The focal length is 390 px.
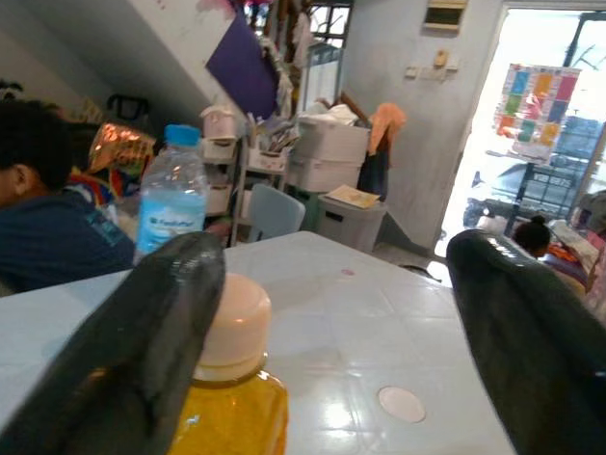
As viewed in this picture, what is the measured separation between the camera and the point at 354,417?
34.4 centimetres

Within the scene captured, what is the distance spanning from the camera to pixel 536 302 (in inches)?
2.61

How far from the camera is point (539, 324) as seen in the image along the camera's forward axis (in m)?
0.065

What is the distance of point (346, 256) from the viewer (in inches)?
30.50

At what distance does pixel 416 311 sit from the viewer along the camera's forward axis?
1.907ft

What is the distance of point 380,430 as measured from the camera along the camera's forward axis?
0.337 meters

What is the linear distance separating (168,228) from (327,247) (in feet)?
1.613

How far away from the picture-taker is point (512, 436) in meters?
0.075

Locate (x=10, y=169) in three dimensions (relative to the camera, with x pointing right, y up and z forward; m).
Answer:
(-0.588, 0.117, 0.781)

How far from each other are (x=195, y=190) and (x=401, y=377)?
0.940 ft

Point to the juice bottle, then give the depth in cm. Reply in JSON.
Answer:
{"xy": [229, 380], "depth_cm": 11.2}

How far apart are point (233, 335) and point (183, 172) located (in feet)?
0.891

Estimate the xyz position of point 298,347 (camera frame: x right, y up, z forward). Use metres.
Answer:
(-0.005, -0.131, 0.429)

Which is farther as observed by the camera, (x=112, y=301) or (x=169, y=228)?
(x=169, y=228)

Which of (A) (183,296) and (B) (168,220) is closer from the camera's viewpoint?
(A) (183,296)

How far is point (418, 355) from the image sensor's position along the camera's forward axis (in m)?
0.467

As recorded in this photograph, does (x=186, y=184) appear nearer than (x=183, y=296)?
No

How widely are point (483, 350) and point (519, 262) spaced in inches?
0.81
